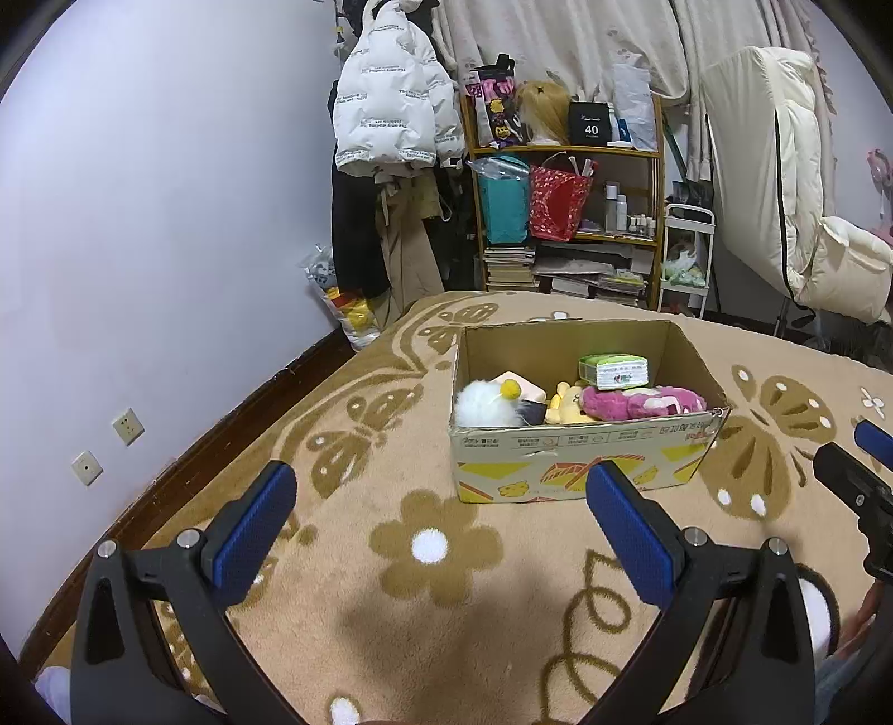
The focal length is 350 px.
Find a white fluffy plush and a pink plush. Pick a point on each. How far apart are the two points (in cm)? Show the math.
White fluffy plush: pixel (481, 406), depth ≈ 25.7 cm
Pink plush: pixel (637, 404), depth ≈ 25.6 cm
Gap in the image plane ≈ 13.4 cm
Depth gap = 25.7 − 25.6 = 0.1 cm
Straight-line distance = √(gap in the image plane² + depth gap²) = √(13.4² + 0.1²) = 13.4 cm
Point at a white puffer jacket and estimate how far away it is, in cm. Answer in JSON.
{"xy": [395, 119], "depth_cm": 78.6}
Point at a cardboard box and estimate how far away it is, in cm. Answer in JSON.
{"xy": [534, 462], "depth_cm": 25.7}
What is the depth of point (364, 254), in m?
1.149
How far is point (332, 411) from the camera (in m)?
0.450
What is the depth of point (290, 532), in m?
0.302
